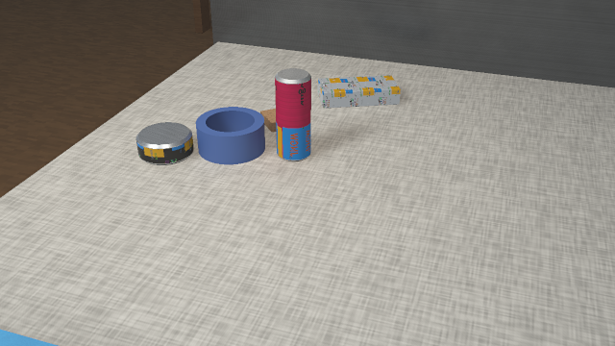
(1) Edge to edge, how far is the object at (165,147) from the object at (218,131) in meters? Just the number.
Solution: 0.007
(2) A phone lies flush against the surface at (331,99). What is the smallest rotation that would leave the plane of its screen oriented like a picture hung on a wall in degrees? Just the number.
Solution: 0
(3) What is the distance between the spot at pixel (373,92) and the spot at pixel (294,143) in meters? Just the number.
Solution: 0.251
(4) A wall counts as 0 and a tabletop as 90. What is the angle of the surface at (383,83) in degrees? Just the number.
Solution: 90
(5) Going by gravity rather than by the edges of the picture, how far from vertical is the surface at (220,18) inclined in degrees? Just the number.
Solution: 0
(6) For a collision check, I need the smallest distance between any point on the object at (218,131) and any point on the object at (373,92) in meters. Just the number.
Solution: 0.158
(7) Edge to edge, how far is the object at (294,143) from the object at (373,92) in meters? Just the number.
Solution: 0.152
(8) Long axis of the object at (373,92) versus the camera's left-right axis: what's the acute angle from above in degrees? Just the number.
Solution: 7
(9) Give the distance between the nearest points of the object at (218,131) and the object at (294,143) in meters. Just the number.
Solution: 0.022
